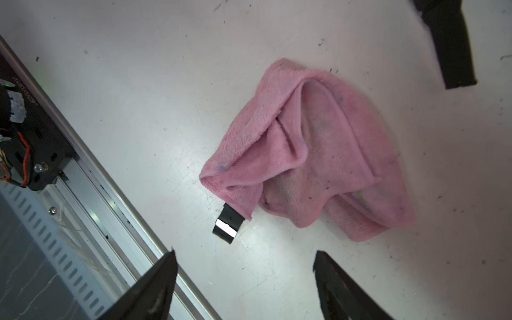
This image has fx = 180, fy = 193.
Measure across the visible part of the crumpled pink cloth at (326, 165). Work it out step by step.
True span: about 12.9 cm
Opposite edges: (290, 221), (370, 100)
Span in the image = sqrt((370 - 290)^2 + (221 - 100)^2) = 145 px
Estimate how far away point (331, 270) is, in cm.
8.3
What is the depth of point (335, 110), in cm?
13.0
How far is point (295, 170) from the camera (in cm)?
14.3
